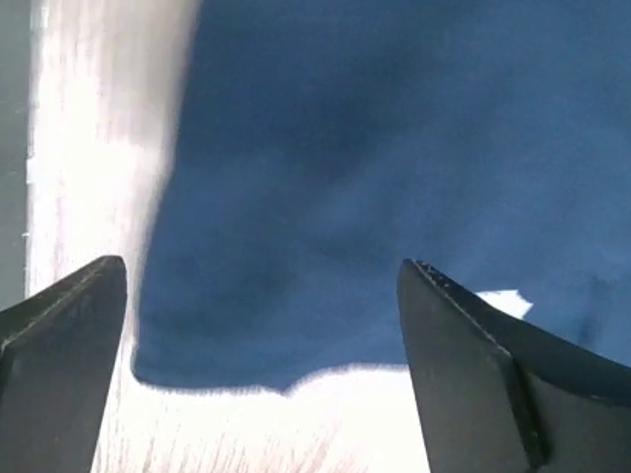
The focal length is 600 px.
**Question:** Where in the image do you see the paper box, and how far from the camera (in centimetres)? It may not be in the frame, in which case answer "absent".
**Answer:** absent

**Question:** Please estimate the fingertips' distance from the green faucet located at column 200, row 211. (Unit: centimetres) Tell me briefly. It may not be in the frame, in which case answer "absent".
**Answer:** absent

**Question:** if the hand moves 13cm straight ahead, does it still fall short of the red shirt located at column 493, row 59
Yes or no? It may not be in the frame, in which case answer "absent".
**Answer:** absent

